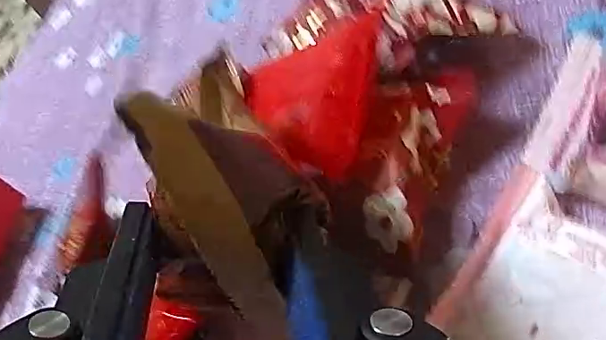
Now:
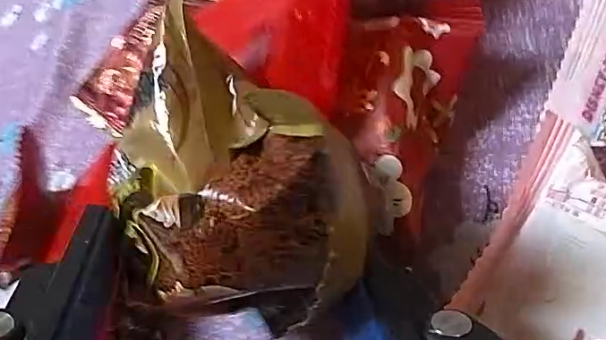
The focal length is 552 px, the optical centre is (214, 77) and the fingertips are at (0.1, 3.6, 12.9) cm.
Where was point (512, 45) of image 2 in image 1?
[501, 110]
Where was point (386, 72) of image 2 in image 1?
[398, 127]
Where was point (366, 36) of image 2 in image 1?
[385, 100]
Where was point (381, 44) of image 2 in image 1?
[396, 106]
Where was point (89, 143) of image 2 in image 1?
[143, 179]
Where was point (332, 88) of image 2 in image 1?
[354, 142]
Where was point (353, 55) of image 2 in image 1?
[373, 115]
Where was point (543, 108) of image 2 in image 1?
[519, 159]
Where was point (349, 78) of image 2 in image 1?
[369, 133]
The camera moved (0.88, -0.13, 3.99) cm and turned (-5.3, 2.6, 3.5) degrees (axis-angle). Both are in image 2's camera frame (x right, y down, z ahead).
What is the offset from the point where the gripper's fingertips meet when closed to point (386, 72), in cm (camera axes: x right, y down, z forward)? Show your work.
In image 1: (398, 127)
Lens distortion: too large to triangulate
Estimated depth ≈ 12.8 cm
Right of the camera = (x − centre x) × depth / focal length = (386 − 214) × 12.8 / 552 = 4.0 cm
Down from the camera = (y − centre y) × depth / focal length = (72 − 77) × 12.8 / 552 = -0.1 cm
Offset = (right, down, depth) − fingertips = (4.0, -0.1, 12.8) − (0.1, 3.6, 12.9) = (3.9, -3.7, -0.1) cm
Is that point where the fingertips would close? no
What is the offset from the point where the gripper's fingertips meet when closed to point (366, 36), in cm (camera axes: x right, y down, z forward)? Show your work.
In image 1: (385, 100)
Lens distortion: small
Without the rotation = (385, 100) rotated by (5.3, -2.6, -3.5) degrees = (358, 39)
Parallax in x = 358 − 366 = -8 px, too small to triangulate
Estimated depth ≈ 13.6 cm
Right of the camera ≈ 3.9 cm
Down from the camera ≈ -1.0 cm
Offset = (right, down, depth) − fingertips = (3.9, -1.0, 13.6) − (0.1, 3.6, 12.9) = (3.8, -4.6, 0.7) cm
Is that point where the fingertips would close? no
